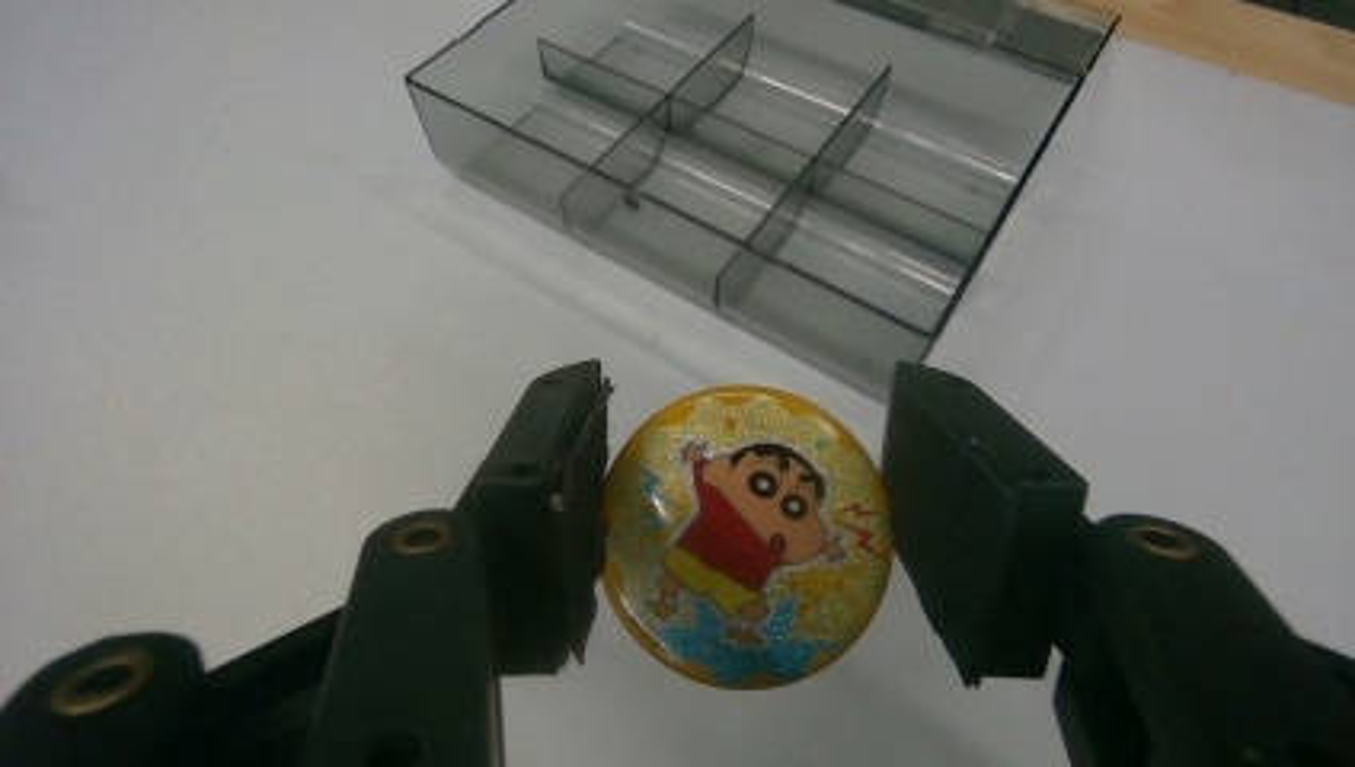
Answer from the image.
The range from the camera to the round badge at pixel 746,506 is 86 millimetres.
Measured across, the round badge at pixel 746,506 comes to 35 millimetres.
